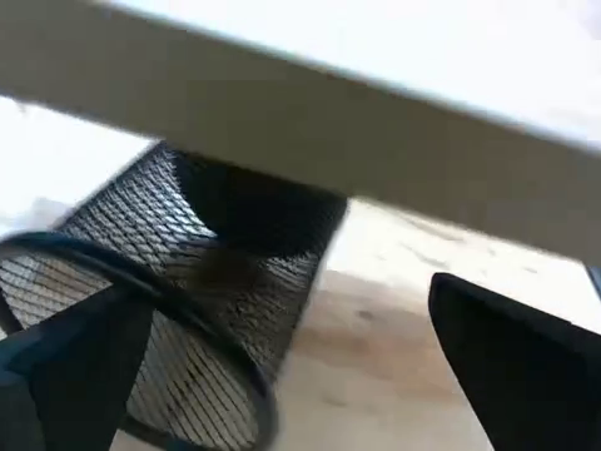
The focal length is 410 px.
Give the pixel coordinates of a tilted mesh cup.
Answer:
[168,318]

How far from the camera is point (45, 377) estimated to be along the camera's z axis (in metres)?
0.058

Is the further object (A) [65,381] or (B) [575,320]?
(B) [575,320]

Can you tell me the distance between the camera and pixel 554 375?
0.071 m

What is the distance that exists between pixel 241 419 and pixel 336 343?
0.186ft

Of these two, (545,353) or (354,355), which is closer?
(545,353)

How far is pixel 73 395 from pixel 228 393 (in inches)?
3.77

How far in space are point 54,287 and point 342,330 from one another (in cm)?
12.9

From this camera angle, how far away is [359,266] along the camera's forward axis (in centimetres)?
22.5

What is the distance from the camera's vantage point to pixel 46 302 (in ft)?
0.524

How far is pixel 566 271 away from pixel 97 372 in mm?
290

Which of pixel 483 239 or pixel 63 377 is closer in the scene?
pixel 63 377

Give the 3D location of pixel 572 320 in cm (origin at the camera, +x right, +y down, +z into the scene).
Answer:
(15.5, 5.4, 24.5)

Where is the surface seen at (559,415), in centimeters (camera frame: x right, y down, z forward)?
(4.2, 3.1, 7.1)

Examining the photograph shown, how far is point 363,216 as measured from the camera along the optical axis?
25.4cm

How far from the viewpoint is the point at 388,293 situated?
218 millimetres

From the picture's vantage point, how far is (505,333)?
8.2cm

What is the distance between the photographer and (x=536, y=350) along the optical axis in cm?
7.5
